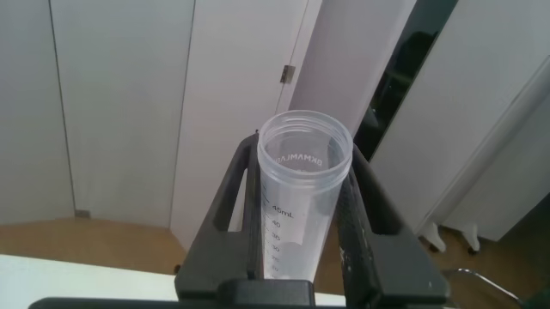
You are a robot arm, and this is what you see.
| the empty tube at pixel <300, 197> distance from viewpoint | 10.0 centimeters. |
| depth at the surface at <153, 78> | 93.0 centimeters. |
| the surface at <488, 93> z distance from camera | 109.7 centimeters. |
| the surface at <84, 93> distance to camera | 93.6 centimeters. |
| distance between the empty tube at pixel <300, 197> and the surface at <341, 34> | 81.7 centimeters. |
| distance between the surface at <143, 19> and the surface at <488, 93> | 128.7 centimeters. |
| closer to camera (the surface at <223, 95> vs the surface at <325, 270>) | The surface at <223, 95>. |
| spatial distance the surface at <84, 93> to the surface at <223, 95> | 50.3 centimeters. |
